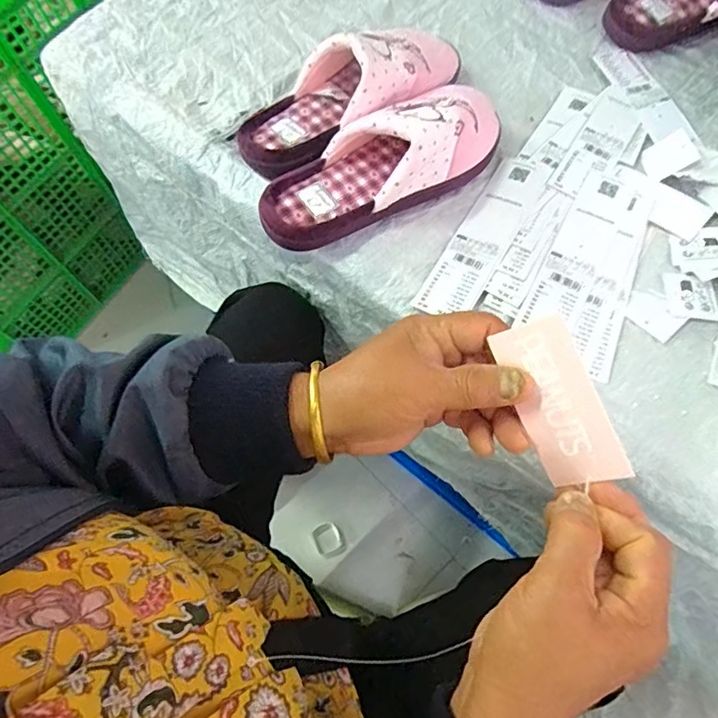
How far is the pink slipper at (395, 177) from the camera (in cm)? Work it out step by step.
Edges: (260, 218), (498, 117)
True size across the view ≈ 22.9 cm
Apparent size = √((498 − 260)² + (218 − 117)²) = 259 px
Focal length ≈ 510 px
Depth = focal length × true size / apparent size = 510 × 22.9 / 259 = 45.1 cm
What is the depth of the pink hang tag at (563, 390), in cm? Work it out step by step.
Edges: (521, 324), (594, 483)
True size across the view ≈ 9.4 cm
Apparent size = √((594 − 521)² + (483 − 324)²) = 175 px
Depth = focal length × true size / apparent size = 510 × 9.4 / 175 = 27.4 cm
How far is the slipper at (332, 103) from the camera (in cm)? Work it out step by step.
Edges: (243, 159), (449, 43)
True size across the view ≈ 22.8 cm
Apparent size = √((449 − 243)² + (159 − 43)²) = 236 px
Depth = focal length × true size / apparent size = 510 × 22.8 / 236 = 49.3 cm
